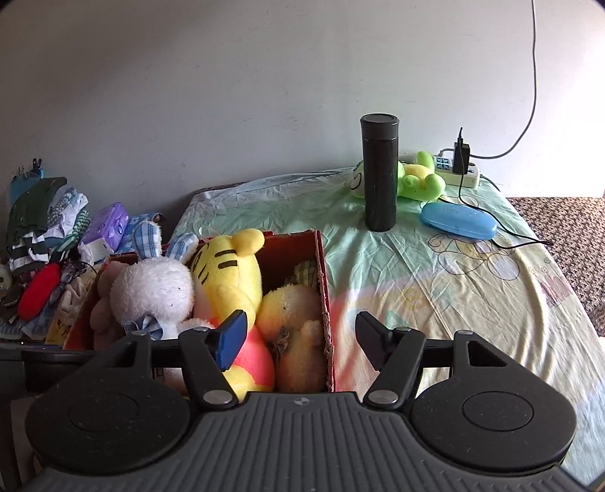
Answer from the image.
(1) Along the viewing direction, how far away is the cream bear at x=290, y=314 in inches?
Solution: About 9.6 inches.
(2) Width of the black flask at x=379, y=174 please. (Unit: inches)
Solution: Approximately 2.1 inches.
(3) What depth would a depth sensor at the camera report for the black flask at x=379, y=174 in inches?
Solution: It's roughly 16.8 inches from the lens.
